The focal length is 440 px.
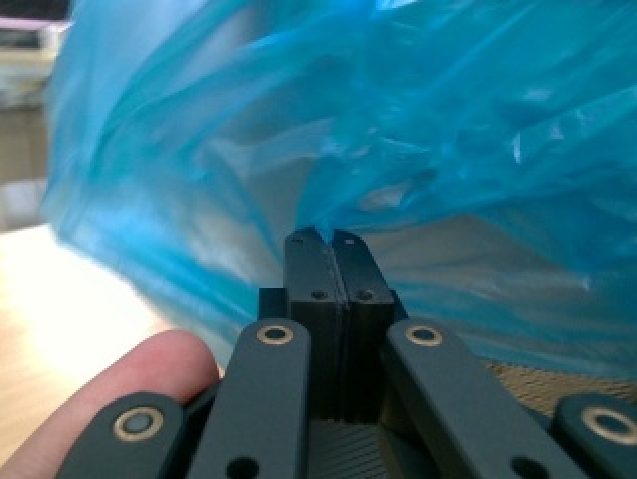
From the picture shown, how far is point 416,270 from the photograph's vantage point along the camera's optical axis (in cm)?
12.2

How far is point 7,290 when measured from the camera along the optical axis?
15.62 inches

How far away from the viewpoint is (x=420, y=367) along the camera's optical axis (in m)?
0.066

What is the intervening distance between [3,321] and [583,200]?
43.1cm

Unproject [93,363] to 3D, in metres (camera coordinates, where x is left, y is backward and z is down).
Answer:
(0.178, -0.331, 0.098)

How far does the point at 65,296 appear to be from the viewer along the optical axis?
0.400m

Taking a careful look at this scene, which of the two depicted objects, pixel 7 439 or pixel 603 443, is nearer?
pixel 603 443

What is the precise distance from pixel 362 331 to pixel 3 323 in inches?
15.75

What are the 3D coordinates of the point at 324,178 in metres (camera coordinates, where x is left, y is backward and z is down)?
(-0.001, -0.124, -0.017)

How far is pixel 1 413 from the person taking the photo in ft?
0.919

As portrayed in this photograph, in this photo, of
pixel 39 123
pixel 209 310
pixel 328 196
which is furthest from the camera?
pixel 39 123

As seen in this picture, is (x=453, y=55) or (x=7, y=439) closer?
(x=453, y=55)

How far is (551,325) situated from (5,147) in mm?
1692

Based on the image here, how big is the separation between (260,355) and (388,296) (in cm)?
2.8

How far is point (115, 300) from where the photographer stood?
15.99 inches

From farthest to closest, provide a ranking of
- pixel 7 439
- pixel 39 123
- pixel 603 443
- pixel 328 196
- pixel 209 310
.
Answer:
pixel 39 123
pixel 7 439
pixel 209 310
pixel 328 196
pixel 603 443

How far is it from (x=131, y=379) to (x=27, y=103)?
163.7 centimetres

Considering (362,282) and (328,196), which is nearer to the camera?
(362,282)

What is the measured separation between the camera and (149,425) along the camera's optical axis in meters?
0.054

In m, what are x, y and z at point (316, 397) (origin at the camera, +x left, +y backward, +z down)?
(0.001, -0.085, 0.031)

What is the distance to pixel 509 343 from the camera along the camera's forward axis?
4.80 inches

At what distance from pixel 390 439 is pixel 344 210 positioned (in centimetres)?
5.9

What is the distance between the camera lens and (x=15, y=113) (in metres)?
1.329
